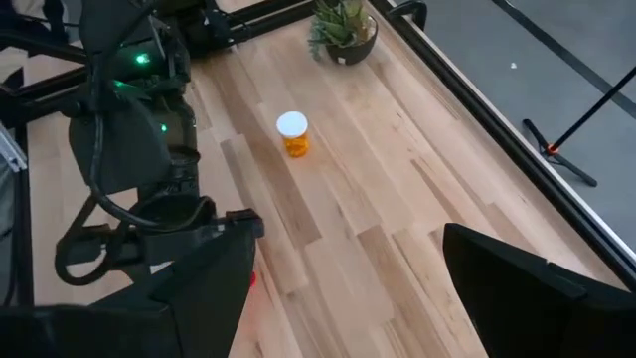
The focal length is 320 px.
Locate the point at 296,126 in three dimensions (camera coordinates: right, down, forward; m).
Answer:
(-0.039, -0.078, 0.477)

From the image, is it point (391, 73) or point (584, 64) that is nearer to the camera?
point (391, 73)

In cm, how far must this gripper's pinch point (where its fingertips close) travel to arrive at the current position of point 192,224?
20.1

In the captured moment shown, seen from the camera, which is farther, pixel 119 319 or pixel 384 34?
pixel 384 34

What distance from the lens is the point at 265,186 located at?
508 mm

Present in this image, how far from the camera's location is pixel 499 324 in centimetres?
7.9

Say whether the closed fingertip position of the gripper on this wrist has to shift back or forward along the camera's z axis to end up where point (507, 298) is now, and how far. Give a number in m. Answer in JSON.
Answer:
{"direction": "back", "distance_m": 0.033}

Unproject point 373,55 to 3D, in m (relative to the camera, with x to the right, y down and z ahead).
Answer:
(0.096, -0.241, 0.623)

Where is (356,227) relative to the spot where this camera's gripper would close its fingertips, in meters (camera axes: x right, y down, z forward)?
(0.037, 0.050, 0.359)

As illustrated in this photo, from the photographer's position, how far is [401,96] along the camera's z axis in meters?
0.572

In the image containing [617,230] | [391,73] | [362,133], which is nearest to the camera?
[362,133]

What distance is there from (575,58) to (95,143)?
2176 mm

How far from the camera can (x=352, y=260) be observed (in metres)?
0.447

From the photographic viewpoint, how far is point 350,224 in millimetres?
471

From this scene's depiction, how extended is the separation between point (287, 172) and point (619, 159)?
162.3 cm

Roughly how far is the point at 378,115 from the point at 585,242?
1.144 ft

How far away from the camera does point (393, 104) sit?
1.854 feet

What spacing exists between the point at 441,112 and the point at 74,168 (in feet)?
2.080

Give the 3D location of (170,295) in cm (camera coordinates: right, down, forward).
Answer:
(-2.9, 2.2, 6.1)

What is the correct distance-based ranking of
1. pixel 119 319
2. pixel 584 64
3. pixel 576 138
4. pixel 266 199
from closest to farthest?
pixel 119 319, pixel 266 199, pixel 576 138, pixel 584 64

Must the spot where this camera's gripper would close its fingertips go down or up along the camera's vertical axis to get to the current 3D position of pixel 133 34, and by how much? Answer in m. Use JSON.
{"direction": "up", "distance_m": 0.142}

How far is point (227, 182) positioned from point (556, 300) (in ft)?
1.624

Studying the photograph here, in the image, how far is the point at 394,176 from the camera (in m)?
0.502

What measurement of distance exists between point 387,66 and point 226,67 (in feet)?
1.025

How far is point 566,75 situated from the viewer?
1640mm

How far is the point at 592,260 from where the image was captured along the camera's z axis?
42.5cm

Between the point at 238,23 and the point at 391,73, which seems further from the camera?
the point at 238,23
